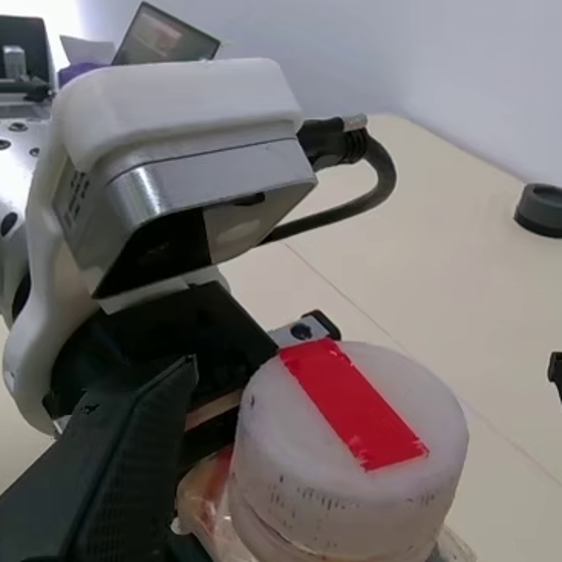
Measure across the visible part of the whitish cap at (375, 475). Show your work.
Actual size ≈ 3.8 cm
Edges: (234, 449), (455, 490)
Size in the image = √((455 - 234)² + (490 - 449)²) = 225 px
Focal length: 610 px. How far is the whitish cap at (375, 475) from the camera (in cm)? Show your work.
Depth = focal length × actual size / size in the image = 610 × 3.8 / 225 = 10.3 cm
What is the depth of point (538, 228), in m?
0.600
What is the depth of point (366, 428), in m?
0.100
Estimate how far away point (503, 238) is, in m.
0.583
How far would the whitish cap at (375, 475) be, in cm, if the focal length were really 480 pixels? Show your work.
Depth = focal length × actual size / size in the image = 480 × 3.8 / 225 = 8.1 cm
